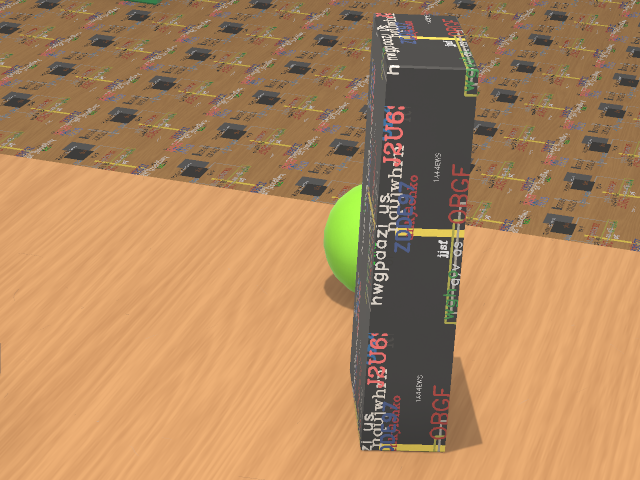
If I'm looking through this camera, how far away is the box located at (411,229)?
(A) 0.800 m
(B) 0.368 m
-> A
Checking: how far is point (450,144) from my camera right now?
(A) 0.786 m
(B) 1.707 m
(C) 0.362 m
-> A
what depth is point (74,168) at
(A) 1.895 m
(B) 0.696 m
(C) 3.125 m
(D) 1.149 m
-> D
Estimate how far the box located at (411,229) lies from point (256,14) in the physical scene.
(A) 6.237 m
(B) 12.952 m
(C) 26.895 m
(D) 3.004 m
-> D
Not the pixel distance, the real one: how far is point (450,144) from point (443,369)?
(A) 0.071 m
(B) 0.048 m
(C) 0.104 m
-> C
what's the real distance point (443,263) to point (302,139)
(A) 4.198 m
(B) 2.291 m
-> B
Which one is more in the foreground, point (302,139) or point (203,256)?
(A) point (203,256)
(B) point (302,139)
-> A
